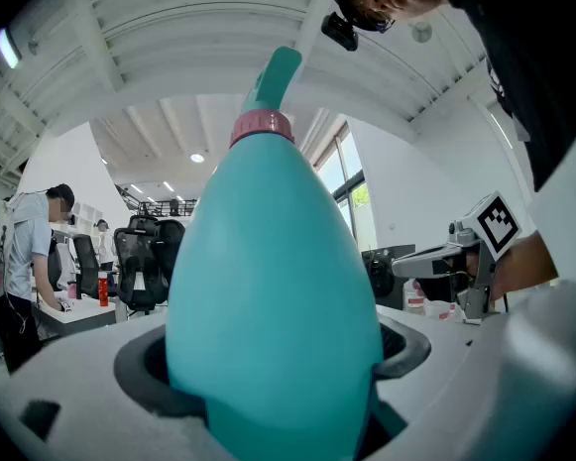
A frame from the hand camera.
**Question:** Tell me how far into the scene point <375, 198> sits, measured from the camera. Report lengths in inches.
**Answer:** 106.7

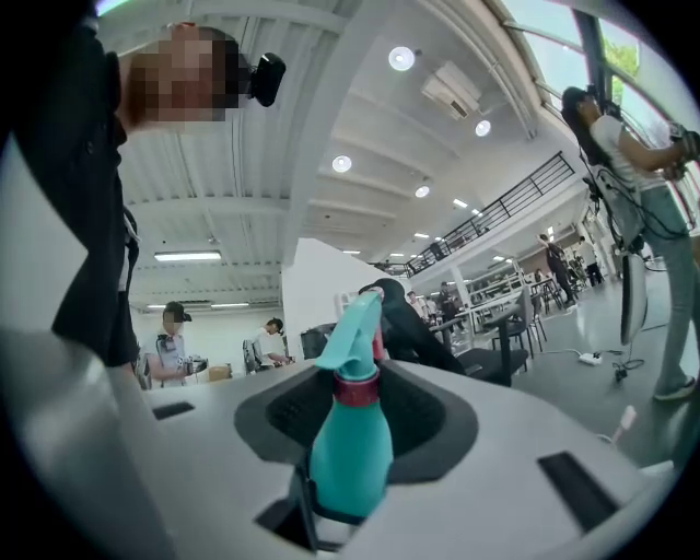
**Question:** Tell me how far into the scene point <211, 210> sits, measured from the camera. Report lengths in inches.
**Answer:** 61.0

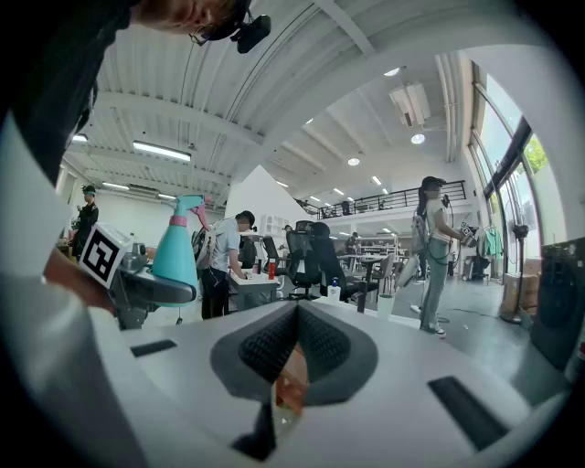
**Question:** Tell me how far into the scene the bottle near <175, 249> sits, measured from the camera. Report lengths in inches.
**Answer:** 6.8

